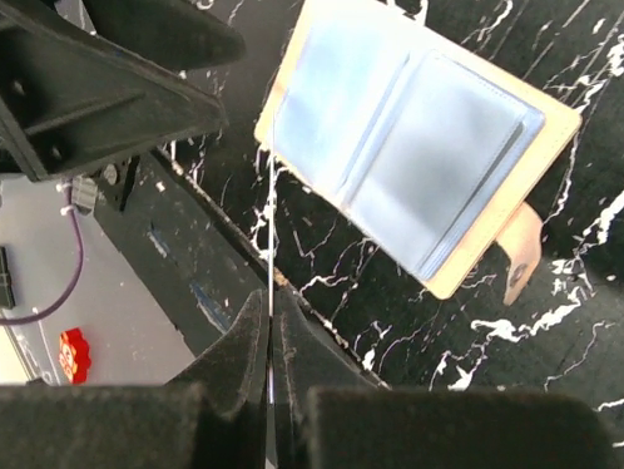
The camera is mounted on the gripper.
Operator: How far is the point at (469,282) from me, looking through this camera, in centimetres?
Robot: around 24.3 cm
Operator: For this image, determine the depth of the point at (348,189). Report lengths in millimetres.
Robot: around 273 mm
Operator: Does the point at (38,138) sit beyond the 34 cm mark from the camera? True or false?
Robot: false
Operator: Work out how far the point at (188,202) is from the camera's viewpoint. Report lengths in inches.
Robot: around 15.7 in
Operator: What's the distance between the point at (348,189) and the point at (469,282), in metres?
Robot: around 0.079 m
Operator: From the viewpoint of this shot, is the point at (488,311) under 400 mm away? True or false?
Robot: true
